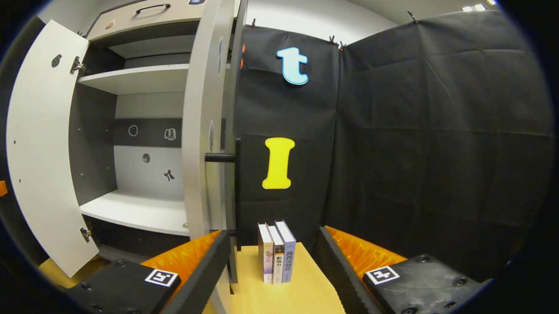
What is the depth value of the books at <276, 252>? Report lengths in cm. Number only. 55.4
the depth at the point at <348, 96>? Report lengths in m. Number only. 1.032
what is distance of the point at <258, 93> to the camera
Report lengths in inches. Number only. 38.3
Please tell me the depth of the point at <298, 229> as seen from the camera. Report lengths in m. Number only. 1.167
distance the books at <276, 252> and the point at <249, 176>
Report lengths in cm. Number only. 54.3
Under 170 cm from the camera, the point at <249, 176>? yes
